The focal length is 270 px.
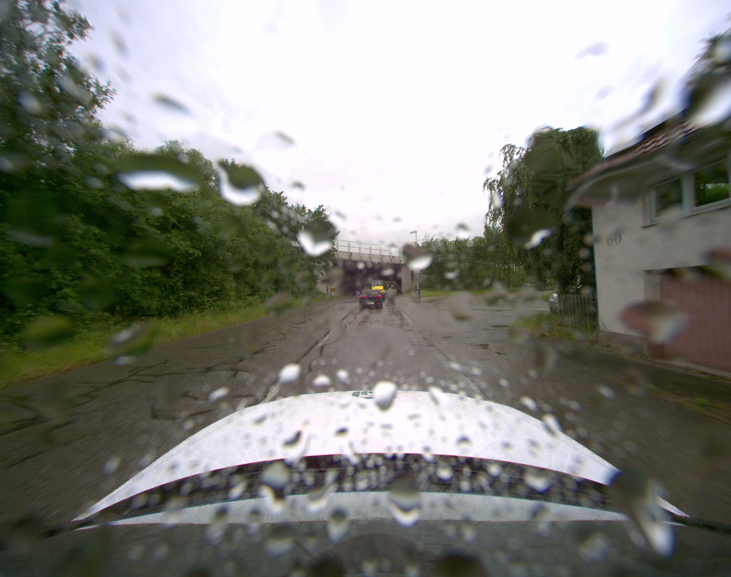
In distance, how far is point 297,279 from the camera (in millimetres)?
30072

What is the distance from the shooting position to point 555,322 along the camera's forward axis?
8865 millimetres

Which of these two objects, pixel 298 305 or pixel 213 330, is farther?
pixel 298 305

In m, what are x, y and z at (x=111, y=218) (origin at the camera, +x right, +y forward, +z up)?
(-10.27, 10.84, 2.69)

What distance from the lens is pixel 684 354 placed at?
5.55 m

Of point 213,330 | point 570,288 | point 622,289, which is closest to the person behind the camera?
point 622,289

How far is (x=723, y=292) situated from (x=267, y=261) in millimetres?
22667

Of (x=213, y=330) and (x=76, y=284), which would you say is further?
(x=213, y=330)

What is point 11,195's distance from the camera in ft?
23.0

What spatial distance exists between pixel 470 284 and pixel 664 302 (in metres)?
54.6

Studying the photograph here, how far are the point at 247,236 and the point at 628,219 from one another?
68.0 ft

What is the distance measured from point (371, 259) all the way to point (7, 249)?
52.3 m

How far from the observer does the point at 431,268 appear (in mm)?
56367

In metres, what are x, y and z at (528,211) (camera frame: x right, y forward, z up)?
(5.18, 8.99, 2.45)

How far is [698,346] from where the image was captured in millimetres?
5318

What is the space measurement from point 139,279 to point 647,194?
16.3 metres

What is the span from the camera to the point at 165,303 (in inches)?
450

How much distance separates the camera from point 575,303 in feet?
27.0

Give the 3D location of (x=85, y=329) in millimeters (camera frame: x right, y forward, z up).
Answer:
(-8078, 7745, -1201)

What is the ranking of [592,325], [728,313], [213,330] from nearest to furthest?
[728,313], [592,325], [213,330]

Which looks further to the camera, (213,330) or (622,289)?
(213,330)

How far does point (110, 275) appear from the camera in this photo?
861 centimetres

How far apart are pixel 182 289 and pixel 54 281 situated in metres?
5.62
